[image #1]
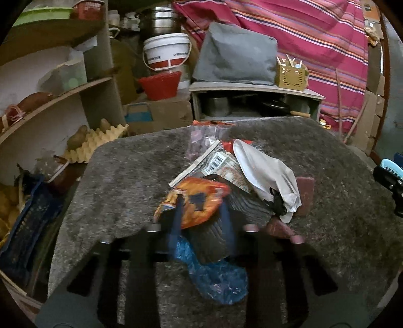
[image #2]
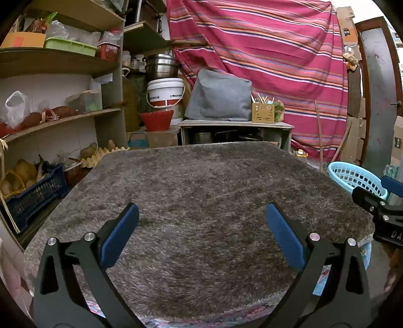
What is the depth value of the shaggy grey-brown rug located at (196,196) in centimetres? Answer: about 31.5 cm
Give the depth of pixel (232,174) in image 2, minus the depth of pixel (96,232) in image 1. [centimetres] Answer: 21.3 cm
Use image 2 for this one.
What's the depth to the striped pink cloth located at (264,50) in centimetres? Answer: about 103.5 cm
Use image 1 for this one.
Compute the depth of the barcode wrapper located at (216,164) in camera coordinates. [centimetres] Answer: about 21.6 cm
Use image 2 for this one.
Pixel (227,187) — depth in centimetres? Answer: about 33.8 cm
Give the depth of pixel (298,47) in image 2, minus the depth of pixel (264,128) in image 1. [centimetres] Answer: 53.6 cm
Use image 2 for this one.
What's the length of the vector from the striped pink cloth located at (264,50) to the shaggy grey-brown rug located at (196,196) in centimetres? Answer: about 139.3 cm
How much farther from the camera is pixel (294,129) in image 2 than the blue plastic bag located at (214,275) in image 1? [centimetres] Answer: 115.5 cm
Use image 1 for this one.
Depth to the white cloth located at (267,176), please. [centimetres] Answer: about 13.3 cm
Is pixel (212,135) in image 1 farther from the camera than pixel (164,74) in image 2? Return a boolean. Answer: false
